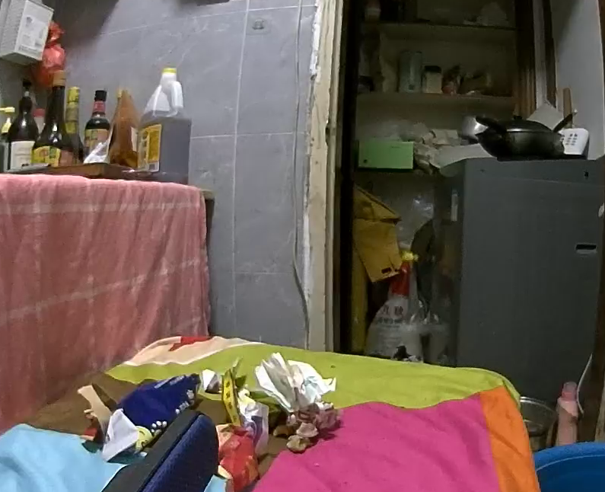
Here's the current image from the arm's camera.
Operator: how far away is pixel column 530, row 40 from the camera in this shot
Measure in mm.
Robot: 1939 mm
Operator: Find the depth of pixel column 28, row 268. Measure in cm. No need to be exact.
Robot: 46 cm
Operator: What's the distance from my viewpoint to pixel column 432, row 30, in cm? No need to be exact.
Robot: 213 cm
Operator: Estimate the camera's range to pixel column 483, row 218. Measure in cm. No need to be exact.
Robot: 126 cm
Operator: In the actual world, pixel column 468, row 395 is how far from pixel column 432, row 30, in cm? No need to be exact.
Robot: 216 cm
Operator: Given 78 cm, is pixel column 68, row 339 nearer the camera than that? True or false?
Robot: True
